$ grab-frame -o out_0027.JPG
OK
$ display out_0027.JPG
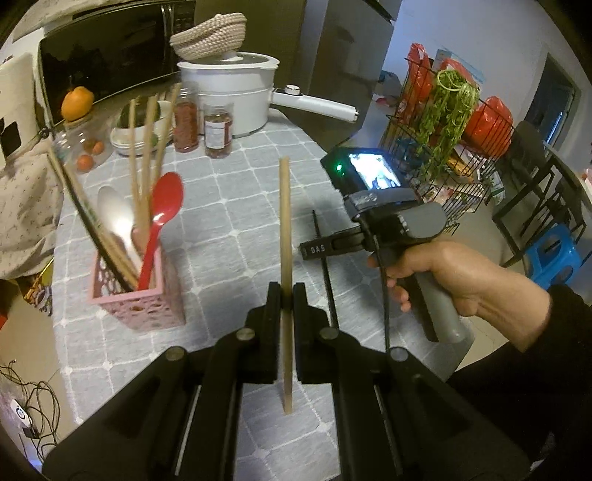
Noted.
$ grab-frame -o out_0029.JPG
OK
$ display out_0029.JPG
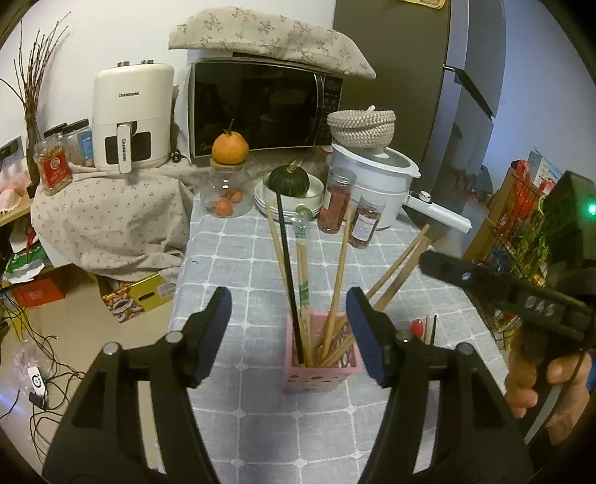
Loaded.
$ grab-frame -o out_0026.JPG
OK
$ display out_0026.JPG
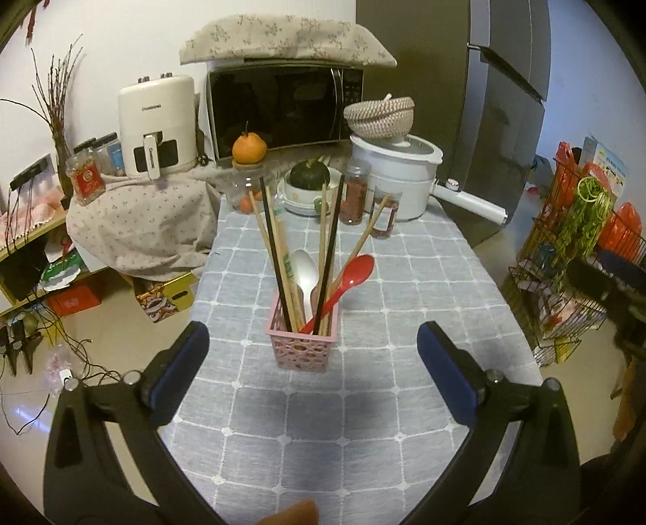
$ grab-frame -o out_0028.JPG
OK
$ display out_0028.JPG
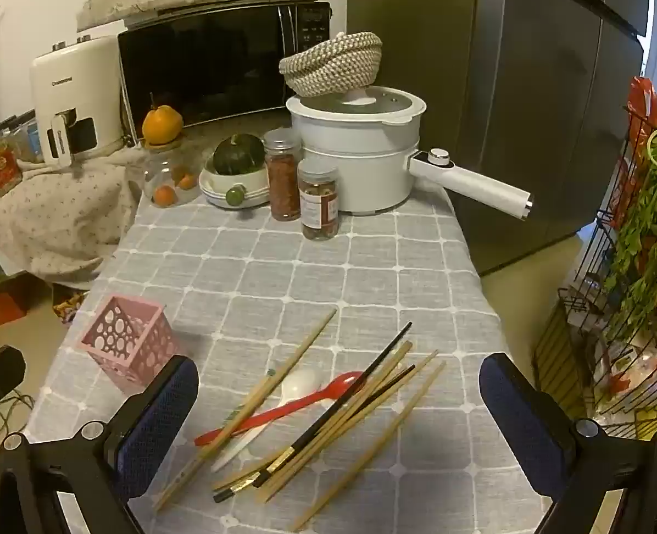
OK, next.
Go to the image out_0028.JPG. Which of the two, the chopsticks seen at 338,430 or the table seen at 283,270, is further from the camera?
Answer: the table
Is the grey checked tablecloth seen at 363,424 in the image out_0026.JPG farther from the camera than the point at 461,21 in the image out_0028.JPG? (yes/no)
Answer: no
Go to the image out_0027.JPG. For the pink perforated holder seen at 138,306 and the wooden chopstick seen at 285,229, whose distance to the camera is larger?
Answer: the pink perforated holder
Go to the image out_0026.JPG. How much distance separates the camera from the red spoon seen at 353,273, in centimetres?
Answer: 26.4cm
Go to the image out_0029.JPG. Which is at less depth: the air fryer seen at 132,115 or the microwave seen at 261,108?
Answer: the air fryer
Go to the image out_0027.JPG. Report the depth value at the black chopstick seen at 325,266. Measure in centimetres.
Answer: 30.8cm
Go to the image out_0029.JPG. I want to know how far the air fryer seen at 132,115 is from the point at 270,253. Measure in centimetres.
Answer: 46.5cm
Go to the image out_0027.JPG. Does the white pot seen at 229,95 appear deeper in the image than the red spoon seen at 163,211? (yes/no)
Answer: yes
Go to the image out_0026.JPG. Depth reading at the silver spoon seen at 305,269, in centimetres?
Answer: 29.2cm
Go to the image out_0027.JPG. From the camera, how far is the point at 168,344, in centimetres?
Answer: 21.0cm
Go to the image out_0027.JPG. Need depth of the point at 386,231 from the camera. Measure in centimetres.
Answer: 16.2cm
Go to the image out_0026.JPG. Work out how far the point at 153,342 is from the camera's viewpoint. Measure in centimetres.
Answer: 63.5cm
